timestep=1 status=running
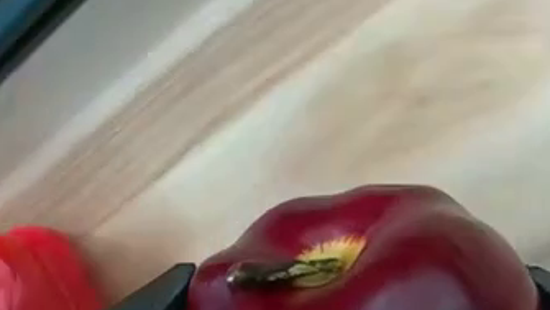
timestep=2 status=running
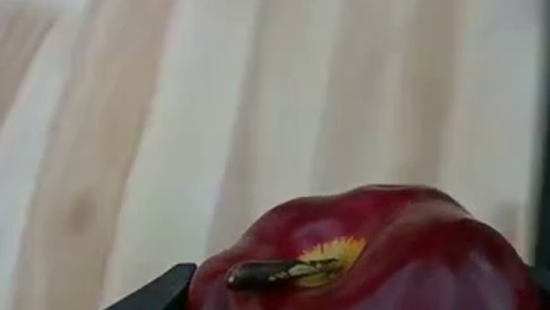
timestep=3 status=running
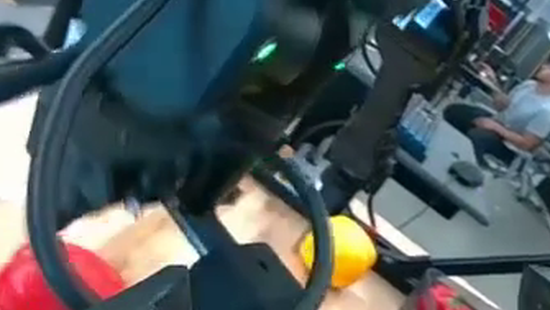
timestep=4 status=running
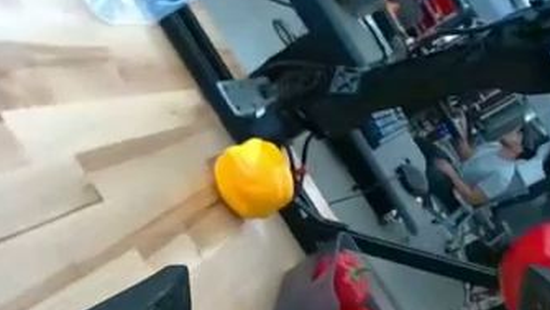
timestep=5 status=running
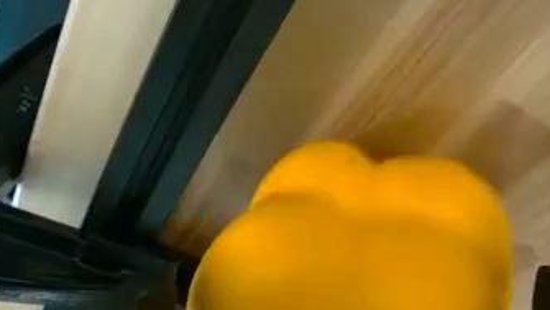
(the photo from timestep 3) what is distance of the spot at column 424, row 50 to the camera 48.4 centimeters
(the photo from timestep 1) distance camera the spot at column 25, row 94 17.5 centimeters
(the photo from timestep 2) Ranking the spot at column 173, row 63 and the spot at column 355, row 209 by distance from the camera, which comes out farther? the spot at column 173, row 63
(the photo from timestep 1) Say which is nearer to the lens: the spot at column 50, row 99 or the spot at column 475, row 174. the spot at column 475, row 174
